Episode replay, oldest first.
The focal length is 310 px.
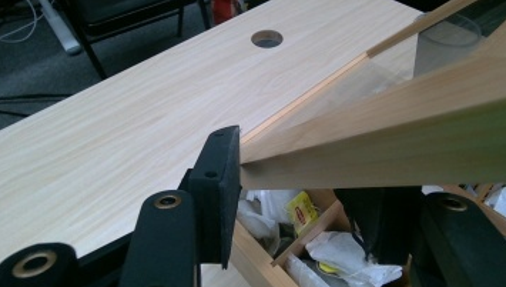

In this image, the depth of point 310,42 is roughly 47 cm.
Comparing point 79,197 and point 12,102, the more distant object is point 12,102.
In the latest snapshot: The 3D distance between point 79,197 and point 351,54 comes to 39 cm.
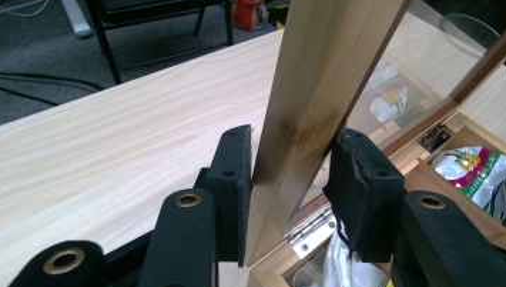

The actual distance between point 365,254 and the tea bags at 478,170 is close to 22 cm.
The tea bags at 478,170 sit 24 cm from the camera.
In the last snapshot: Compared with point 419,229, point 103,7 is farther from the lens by 83 cm.
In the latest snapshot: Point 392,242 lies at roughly 8 cm from the camera.
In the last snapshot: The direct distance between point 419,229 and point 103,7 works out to 103 cm.
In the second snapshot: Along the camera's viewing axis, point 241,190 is 8 cm out.
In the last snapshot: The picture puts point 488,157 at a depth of 24 cm.
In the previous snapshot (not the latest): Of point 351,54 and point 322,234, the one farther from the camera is point 351,54.
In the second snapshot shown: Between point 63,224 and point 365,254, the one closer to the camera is point 365,254.
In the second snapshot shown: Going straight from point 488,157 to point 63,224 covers 35 cm.
